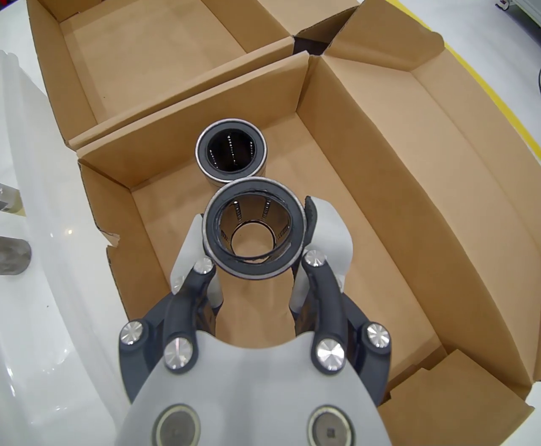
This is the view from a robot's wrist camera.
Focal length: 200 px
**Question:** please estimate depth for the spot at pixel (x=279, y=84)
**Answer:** 7.2 inches

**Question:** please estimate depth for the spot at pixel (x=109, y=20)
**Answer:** 10.5 inches

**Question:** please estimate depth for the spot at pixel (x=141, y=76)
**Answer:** 9.5 inches

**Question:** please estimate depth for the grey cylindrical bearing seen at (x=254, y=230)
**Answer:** 7.9 inches

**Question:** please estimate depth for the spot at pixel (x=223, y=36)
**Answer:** 10.1 inches

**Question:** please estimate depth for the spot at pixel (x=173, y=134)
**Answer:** 7.0 inches

